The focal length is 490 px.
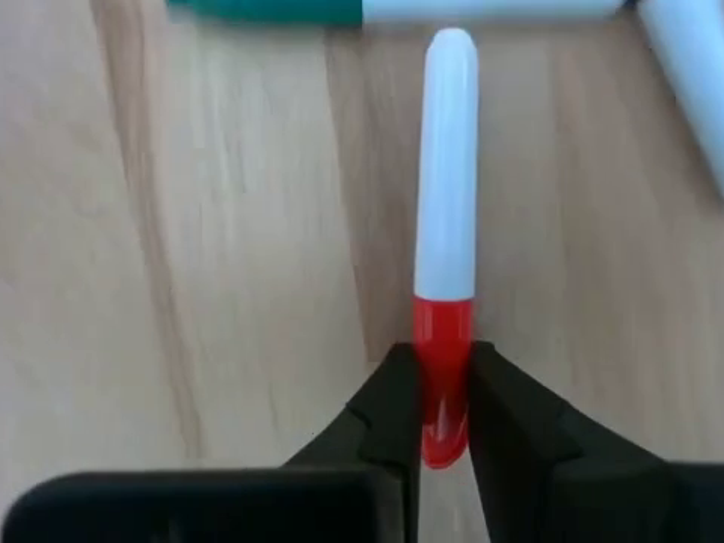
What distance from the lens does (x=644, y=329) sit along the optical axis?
0.10 meters

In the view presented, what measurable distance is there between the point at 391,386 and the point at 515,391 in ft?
0.07

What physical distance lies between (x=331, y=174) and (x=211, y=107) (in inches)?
1.09

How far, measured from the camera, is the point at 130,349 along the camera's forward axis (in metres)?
0.11

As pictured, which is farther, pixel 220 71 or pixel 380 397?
pixel 220 71

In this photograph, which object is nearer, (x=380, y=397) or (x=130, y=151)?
(x=380, y=397)

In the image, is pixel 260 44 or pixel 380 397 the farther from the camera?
pixel 260 44

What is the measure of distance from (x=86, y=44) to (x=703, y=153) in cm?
12.8

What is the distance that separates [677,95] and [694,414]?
0.07m

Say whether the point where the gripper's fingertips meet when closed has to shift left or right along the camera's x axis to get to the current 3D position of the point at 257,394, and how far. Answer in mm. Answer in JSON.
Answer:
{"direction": "left", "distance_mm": 40}

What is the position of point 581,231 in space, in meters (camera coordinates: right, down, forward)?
(0.047, -0.008, 0.101)

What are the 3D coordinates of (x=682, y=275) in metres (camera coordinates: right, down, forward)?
(0.069, 0.001, 0.101)

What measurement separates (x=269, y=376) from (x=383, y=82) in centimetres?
6.8

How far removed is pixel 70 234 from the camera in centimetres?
10.9

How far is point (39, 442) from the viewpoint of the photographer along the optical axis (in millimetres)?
119

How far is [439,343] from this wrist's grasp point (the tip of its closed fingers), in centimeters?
1.7

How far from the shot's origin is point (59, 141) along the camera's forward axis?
10.5cm

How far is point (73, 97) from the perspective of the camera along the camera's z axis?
10.4 cm

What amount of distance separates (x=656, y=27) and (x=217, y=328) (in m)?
0.11

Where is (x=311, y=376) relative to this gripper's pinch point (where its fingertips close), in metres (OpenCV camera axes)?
(-0.028, 0.004, 0.002)

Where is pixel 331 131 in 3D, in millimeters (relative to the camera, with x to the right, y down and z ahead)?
(-6, -29, 101)

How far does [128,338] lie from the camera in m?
0.11

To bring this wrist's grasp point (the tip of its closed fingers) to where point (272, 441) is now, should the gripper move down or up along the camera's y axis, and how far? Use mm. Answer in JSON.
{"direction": "down", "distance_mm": 19}

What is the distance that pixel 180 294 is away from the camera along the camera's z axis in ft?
0.36

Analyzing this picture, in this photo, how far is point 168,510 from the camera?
0.122ft
